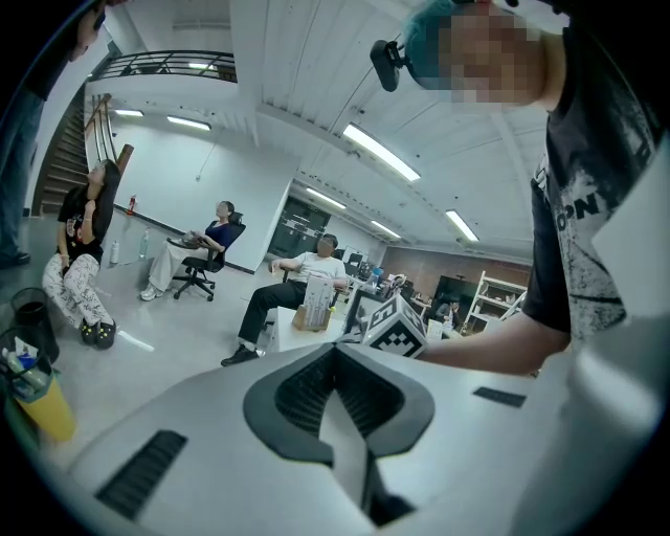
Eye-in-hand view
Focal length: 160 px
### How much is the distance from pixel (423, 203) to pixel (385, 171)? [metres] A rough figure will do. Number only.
1.1

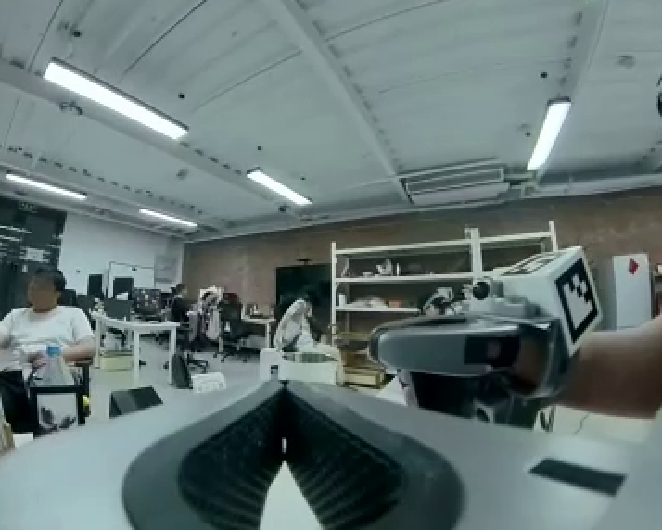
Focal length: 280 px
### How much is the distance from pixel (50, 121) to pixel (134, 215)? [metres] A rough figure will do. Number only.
2.5

